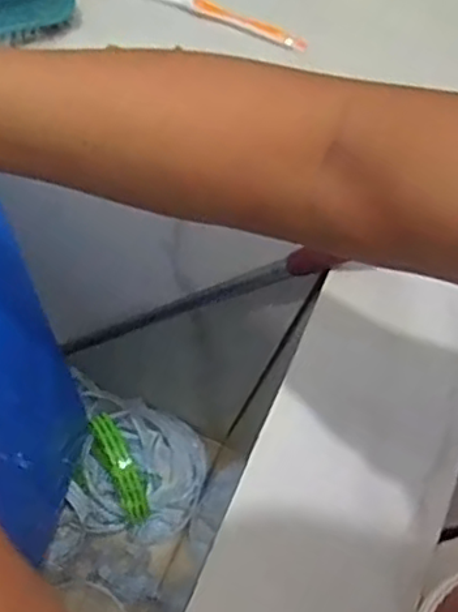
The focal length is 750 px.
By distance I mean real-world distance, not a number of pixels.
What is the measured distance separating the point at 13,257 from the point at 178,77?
298 mm

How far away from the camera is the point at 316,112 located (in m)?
0.325

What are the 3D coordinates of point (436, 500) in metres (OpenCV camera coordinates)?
(0.131, 0.126, 0.493)

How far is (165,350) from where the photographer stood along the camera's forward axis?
0.927 m

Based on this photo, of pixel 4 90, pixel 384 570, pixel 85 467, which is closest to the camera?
pixel 4 90

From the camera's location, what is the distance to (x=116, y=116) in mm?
324

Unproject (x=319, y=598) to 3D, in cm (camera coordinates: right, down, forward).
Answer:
(5.7, 18.9, 48.0)

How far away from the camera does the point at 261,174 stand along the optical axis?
13.14 inches

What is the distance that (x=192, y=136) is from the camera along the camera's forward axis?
1.074 feet

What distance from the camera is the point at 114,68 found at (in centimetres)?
32.2

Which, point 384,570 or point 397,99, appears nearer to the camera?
point 397,99

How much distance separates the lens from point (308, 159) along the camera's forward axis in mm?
326

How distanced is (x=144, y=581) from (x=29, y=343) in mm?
340

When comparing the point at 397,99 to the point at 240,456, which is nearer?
the point at 397,99

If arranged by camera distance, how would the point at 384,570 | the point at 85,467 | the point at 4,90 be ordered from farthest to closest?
the point at 85,467 → the point at 384,570 → the point at 4,90

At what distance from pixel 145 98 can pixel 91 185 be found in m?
0.051

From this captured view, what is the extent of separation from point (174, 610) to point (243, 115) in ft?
2.163

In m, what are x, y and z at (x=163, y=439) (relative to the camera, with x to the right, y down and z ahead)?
(-0.080, 0.162, 0.896)

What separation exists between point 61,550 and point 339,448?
450mm

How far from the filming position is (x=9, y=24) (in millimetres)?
630

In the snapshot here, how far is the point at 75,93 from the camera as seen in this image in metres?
0.320

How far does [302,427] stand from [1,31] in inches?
15.97
